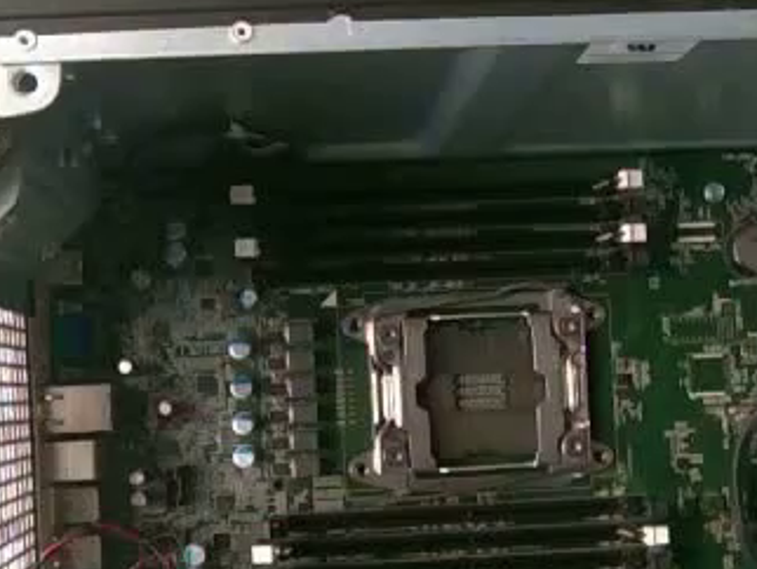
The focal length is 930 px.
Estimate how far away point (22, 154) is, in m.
0.229
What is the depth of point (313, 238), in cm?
36.2
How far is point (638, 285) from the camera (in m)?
0.367
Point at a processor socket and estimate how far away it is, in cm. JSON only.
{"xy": [480, 377], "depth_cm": 36.2}
